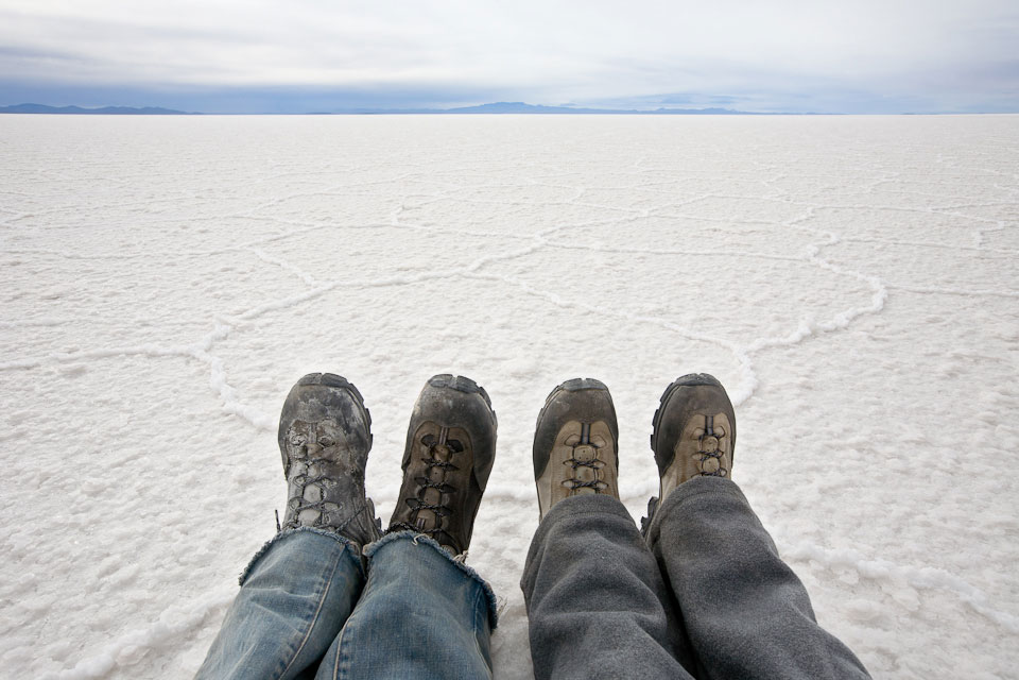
<question>Planning a pinch grasp: is the hiking boot @ (446, 461) narrower than the 240 millimetres finger gap?</question>
<answer>Yes</answer>
